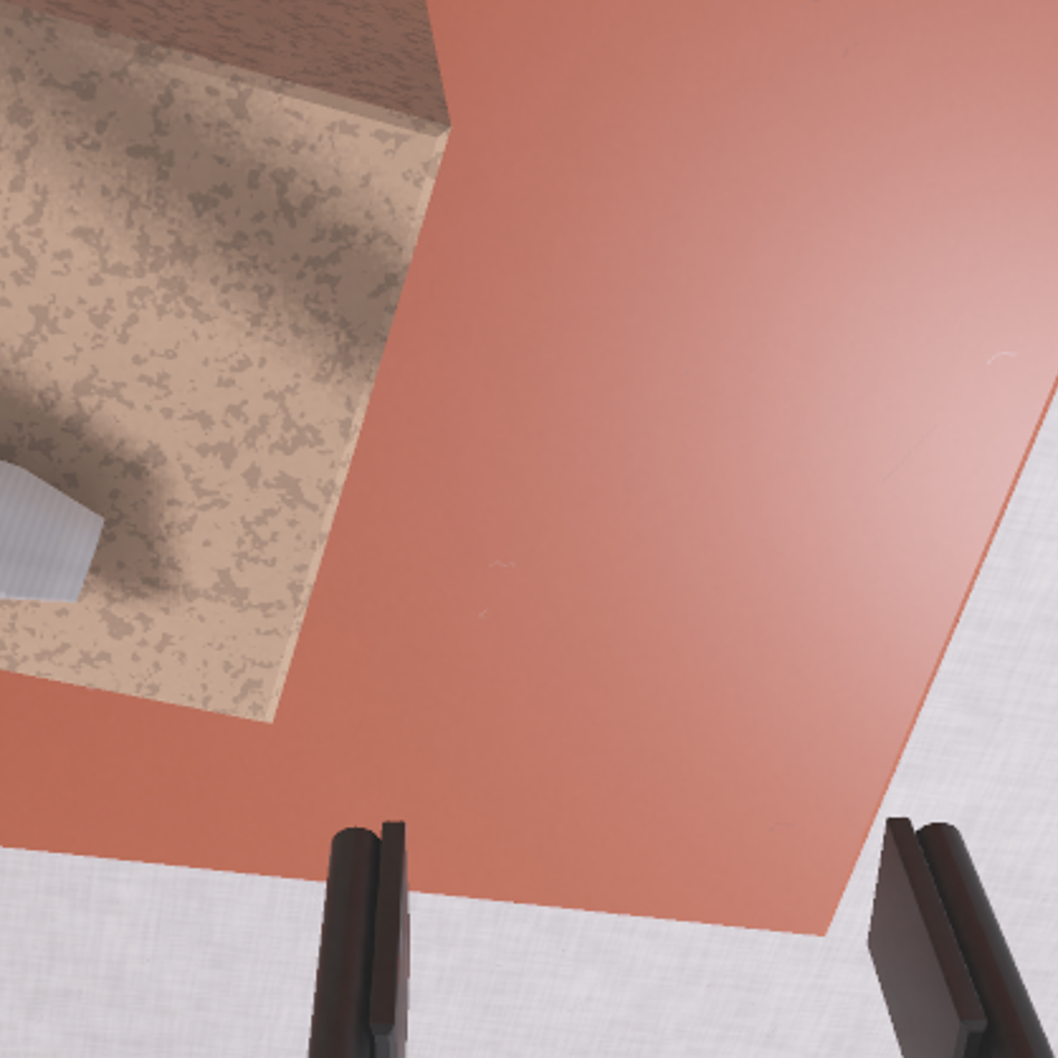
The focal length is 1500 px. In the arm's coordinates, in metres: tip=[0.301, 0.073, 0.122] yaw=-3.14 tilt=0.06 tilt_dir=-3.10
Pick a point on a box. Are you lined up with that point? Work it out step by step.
Box: pixel (29, 229)
Spot straight below the gripper: (518, 355)
Gap right in the picture ≈ -0.042 m
Gap up in the picture ≈ 0.041 m
Picture right, in the arm's axes = (cos(yaw), sin(yaw)) = (cos(-3.14), sin(-3.14)) = (-1.000, -0.002)
Picture up, in the arm's axes = (-sin(yaw), cos(yaw)) = (0.002, -1.000)
Move = gap right × picture right + gap up × picture up = -0.042 × (-1.000, -0.002) + 0.041 × (0.002, -1.000) = (0.042, -0.041) m
Target = tip + move = (0.301, 0.073) + (0.042, -0.041) = (0.343, 0.032) m
Length of the move = √(0.042² + (-0.041)²) = 0.059 m
Lined up (within 0.02 m)? 0.059 ≥ 0.02, so no
